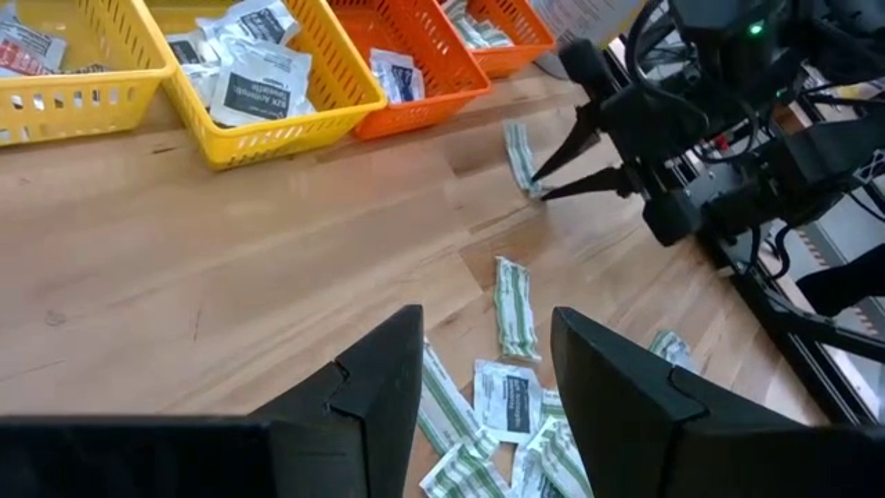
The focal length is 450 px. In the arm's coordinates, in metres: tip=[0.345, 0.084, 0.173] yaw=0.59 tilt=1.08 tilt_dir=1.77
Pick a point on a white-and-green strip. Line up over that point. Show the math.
White-and-green strip: pixel (517, 338)
Where the gripper would land: (274, 448)
Error right in the picture: about 0.157 m
Error up in the picture: about 0.093 m
Picture right, in the arm's axes = (cos(yaw), sin(yaw)) = (cos(0.59), sin(0.59)) = (0.831, 0.556)
Picture up, in the arm's axes = (-sin(yaw), cos(yaw)) = (-0.556, 0.831)
Move = error right * picture right + error up * picture up = 0.157 * (0.831, 0.556) + 0.093 * (-0.556, 0.831) = (0.079, 0.165) m
Goal = tip + move = (0.345, 0.084) + (0.079, 0.165) = (0.424, 0.249) m
Length of the move = sqrt(0.079^2 + 0.165^2) = 0.183 m
Lined up before moving (within 0.02 m)? 0.183 >= 0.02, so no
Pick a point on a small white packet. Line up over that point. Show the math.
Small white packet: pixel (508, 393)
Where the gripper would land: (274, 448)
Error right in the picture: about 0.147 m
Error up in the picture: about 0.050 m
Picture right, in the arm's axes = (cos(yaw), sin(yaw)) = (cos(0.59), sin(0.59)) = (0.831, 0.556)
Picture up, in the arm's axes = (-sin(yaw), cos(yaw)) = (-0.556, 0.831)
Move = error right * picture right + error up * picture up = 0.147 * (0.831, 0.556) + 0.050 * (-0.556, 0.831) = (0.094, 0.123) m
Goal = tip + move = (0.345, 0.084) + (0.094, 0.123) = (0.439, 0.207) m
Length of the move = sqrt(0.094^2 + 0.123^2) = 0.155 m
Lined up before moving (within 0.02 m)? 0.155 >= 0.02, so no
